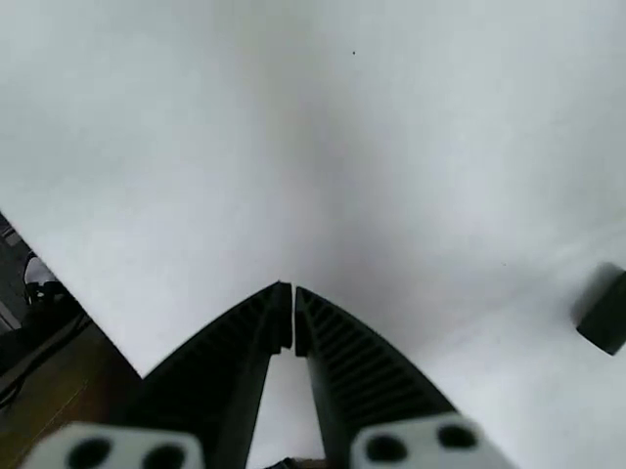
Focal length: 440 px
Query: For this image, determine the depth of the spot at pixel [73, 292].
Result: 204 mm, roughly.
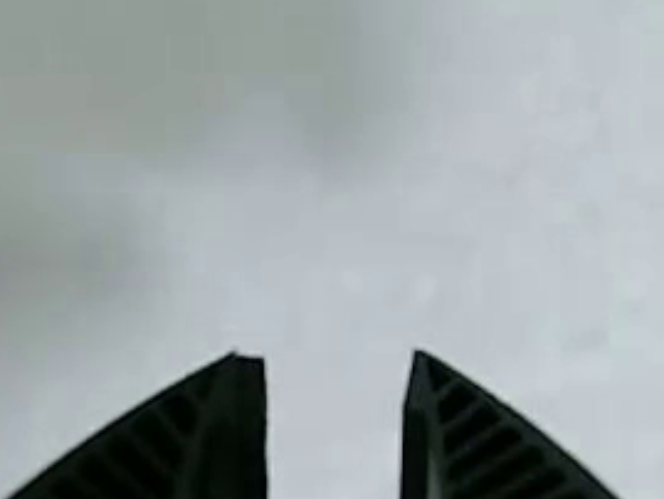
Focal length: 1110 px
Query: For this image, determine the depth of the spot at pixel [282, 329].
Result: 158 mm, roughly.
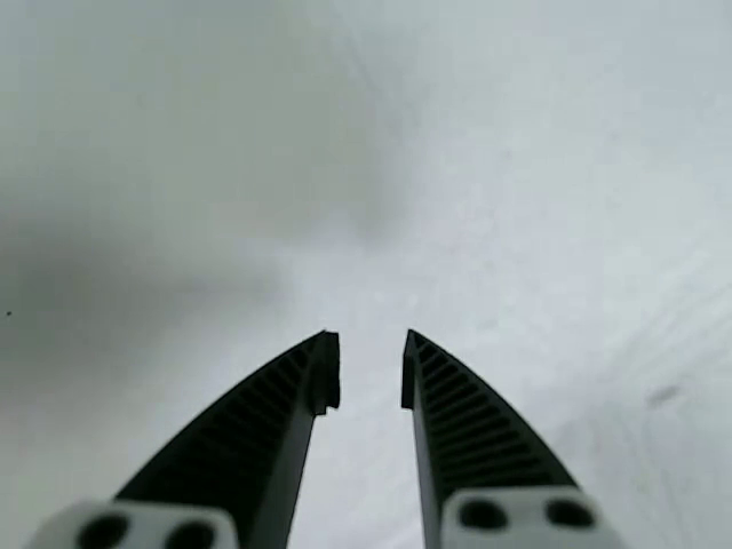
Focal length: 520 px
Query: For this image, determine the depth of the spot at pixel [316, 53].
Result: 154 mm, roughly.
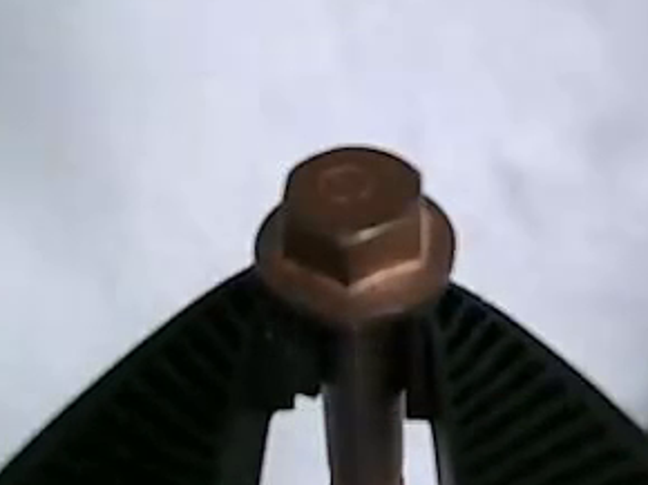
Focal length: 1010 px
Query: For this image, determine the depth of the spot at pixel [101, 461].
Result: 99 mm, roughly.
